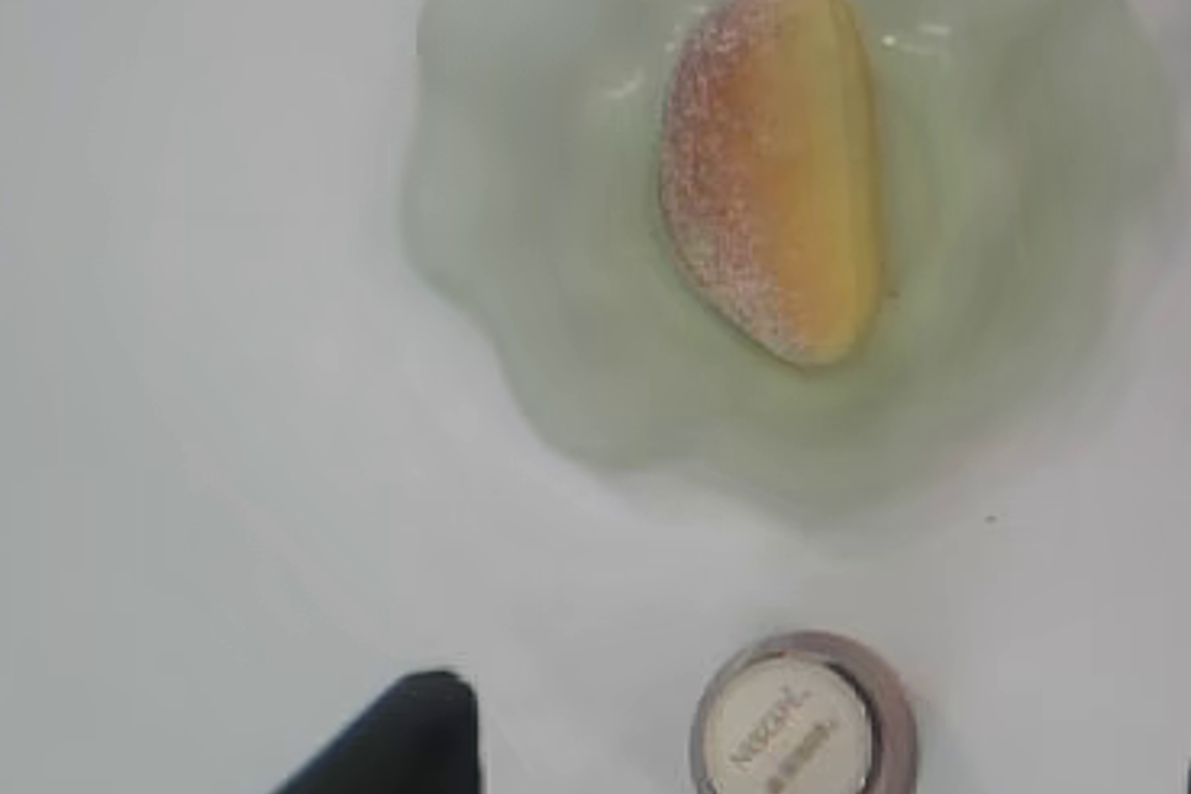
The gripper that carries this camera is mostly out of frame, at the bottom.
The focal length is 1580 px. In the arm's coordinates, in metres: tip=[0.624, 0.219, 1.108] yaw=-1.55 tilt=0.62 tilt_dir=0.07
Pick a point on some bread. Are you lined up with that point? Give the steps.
Bread: pixel (773, 208)
Where the gripper would land if it went straight down: (851, 774)
Error right in the picture ≈ -0.023 m
Error up in the picture ≈ 0.151 m
Picture right, in the arm's axes = (cos(yaw), sin(yaw)) = (cos(-1.55), sin(-1.55)) = (0.021, -1.000)
Picture up, in the arm's axes = (-sin(yaw), cos(yaw)) = (1.000, 0.021)
Move = error right · picture right + error up · picture up = -0.023 · (0.021, -1.000) + 0.151 · (1.000, 0.021) = (0.151, 0.026) m
Target = tip + move = (0.624, 0.219) + (0.151, 0.026) = (0.775, 0.245) m
Length of the move = √(0.151² + 0.026²) = 0.153 m
Lined up (within 0.02 m)? 0.153 ≥ 0.02, so no
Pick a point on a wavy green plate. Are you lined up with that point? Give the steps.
Wavy green plate: pixel (1021, 101)
Where the gripper would land if it went straight down: (851, 774)
Error right in the picture ≈ 0.051 m
Error up in the picture ≈ 0.200 m
Picture right, in the arm's axes = (cos(yaw), sin(yaw)) = (cos(-1.55), sin(-1.55)) = (0.021, -1.000)
Picture up, in the arm's axes = (-sin(yaw), cos(yaw)) = (1.000, 0.021)
Move = error right · picture right + error up · picture up = 0.051 · (0.021, -1.000) + 0.200 · (1.000, 0.021) = (0.201, -0.047) m
Target = tip + move = (0.624, 0.219) + (0.201, -0.047) = (0.825, 0.172) m
Length of the move = √(0.201² + (-0.047)²) = 0.206 m
Lined up (within 0.02 m)? 0.206 ≥ 0.02, so no
